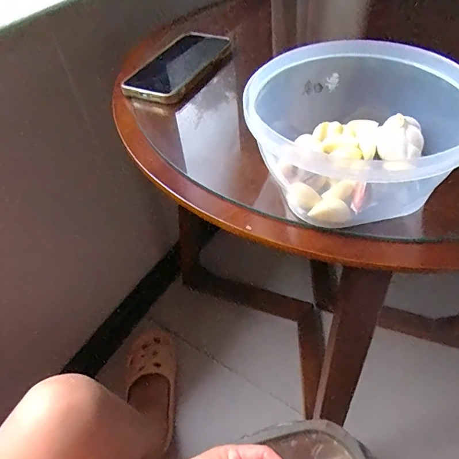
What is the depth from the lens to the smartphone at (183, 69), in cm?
43.7
